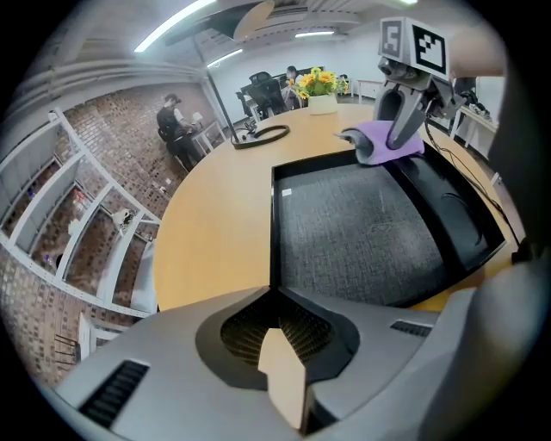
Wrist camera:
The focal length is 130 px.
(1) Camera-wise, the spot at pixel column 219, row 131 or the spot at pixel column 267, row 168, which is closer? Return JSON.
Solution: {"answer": "spot at pixel column 267, row 168"}
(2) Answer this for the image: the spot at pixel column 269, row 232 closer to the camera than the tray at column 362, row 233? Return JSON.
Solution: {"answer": false}
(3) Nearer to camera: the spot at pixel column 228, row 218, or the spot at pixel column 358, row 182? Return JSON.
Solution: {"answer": "spot at pixel column 358, row 182"}
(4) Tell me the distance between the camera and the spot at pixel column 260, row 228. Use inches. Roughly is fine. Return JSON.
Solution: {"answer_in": 8}
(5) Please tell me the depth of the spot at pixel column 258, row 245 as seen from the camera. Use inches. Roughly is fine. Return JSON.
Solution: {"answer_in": 7}
